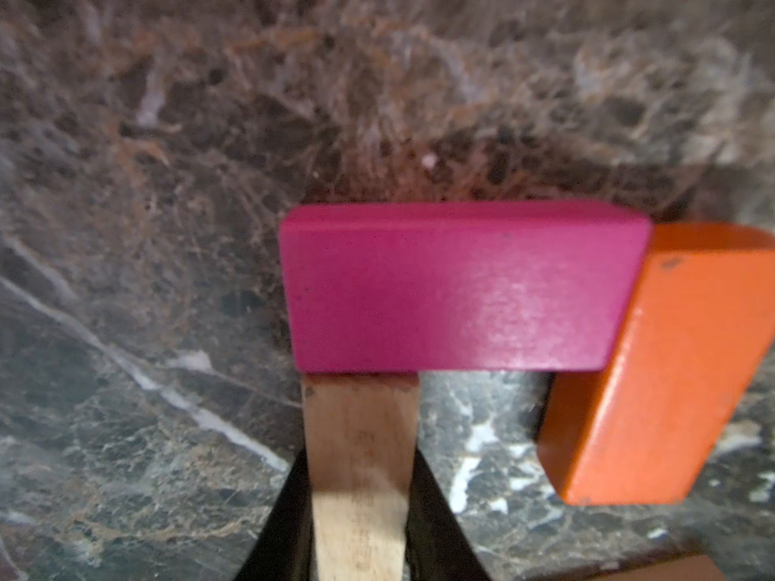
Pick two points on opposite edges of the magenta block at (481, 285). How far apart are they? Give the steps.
Real size ≈ 6.0 cm
Edges: (285, 288), (632, 284)
Apparent size = √((632 − 285)² + (288 − 284)²) = 347 px
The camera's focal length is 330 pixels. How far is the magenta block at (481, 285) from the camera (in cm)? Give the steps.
Depth = focal length × real size ÷ apparent size = 330 × 6.0 ÷ 347 = 5.7 cm
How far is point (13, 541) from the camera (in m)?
0.119
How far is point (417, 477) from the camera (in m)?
0.078
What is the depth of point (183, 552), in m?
0.118
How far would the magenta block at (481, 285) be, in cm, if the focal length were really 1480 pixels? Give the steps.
Depth = focal length × real size ÷ apparent size = 1480 × 6.0 ÷ 347 = 25.6 cm
